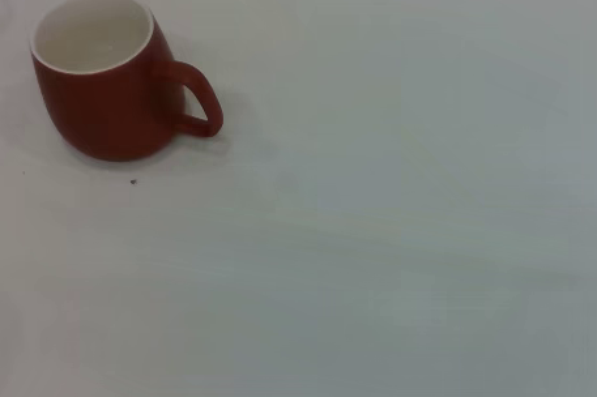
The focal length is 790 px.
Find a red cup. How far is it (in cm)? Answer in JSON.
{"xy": [101, 86], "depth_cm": 51.4}
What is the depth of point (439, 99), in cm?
62.4
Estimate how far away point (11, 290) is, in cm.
53.1
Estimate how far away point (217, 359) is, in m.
0.51
